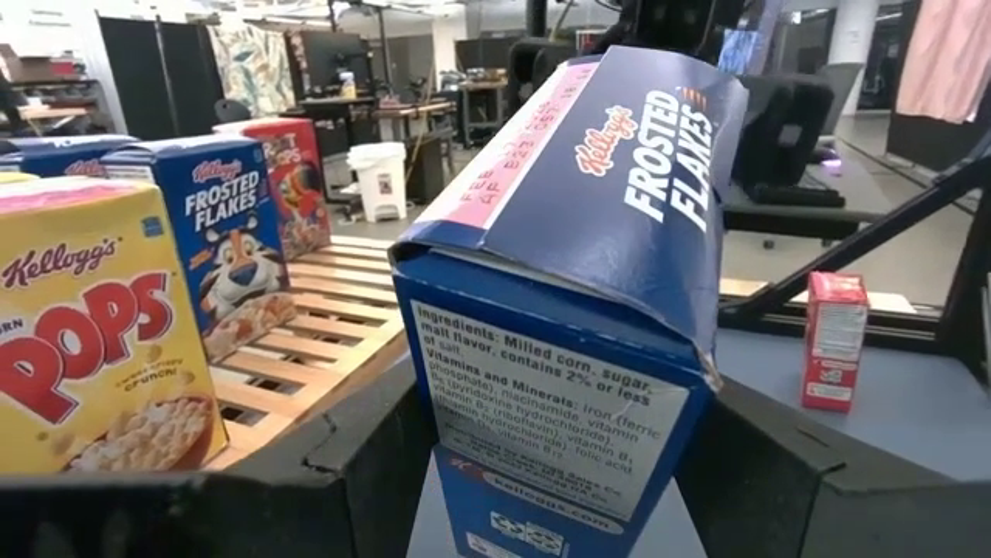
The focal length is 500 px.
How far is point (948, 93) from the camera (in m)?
4.25
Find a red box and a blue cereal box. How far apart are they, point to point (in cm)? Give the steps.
Red box: at (838, 295), depth ≈ 46.5 cm
Blue cereal box: at (555, 261), depth ≈ 6.6 cm
Gap across the image ≈ 30.9 cm
Depth gap = 46.5 - 6.6 = 39.9 cm
Distance = √(gap across the image² + depth gap²) = √(30.9² + 39.9²) = 50.5 cm
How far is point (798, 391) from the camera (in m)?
0.53
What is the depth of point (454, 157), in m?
5.77
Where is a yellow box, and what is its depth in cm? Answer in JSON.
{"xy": [109, 409], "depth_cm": 17.7}
